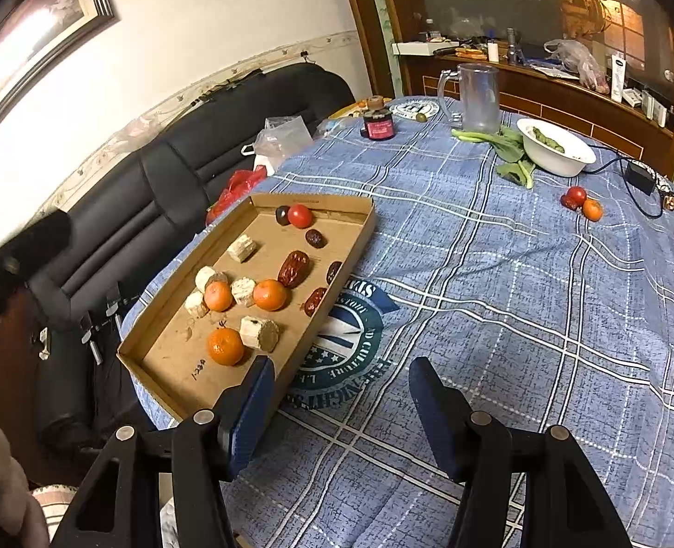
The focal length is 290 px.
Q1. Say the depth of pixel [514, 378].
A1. Looks like 19.2cm.

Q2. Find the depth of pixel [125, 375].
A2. Close to 71.1cm.

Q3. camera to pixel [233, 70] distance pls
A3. It's about 106.5cm away.

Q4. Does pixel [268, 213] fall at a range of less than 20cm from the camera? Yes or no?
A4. no

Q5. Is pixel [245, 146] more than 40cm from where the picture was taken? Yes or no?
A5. yes

